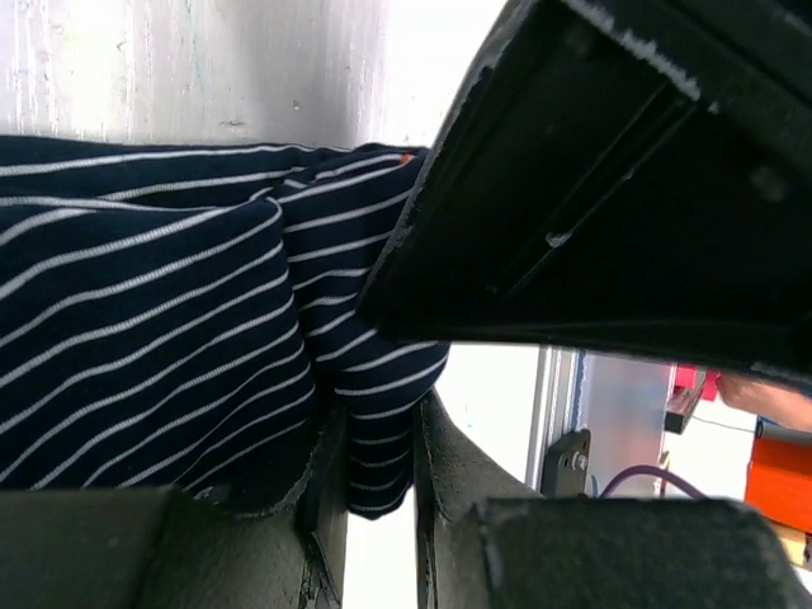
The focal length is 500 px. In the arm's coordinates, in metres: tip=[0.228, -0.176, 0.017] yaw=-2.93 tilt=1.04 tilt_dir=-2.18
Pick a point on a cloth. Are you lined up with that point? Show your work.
Cloth: at (182, 284)
Going straight down, the gripper lands at: (353, 379)
Error right in the picture ≈ -0.057 m
Error up in the picture ≈ 0.039 m
Picture right, in the arm's axes = (cos(yaw), sin(yaw)) = (cos(-2.93), sin(-2.93)) = (-0.978, -0.210)
Picture up, in the arm's axes = (-sin(yaw), cos(yaw)) = (0.210, -0.978)
Move = error right × picture right + error up × picture up = -0.057 × (-0.978, -0.210) + 0.039 × (0.210, -0.978) = (0.064, -0.026) m
Goal = tip + move = (0.228, -0.176) + (0.064, -0.026) = (0.292, -0.202) m
Length of the move = √(0.064² + (-0.026)²) = 0.069 m
Lined up (within 0.02 m)? 0.069 ≥ 0.02, so no
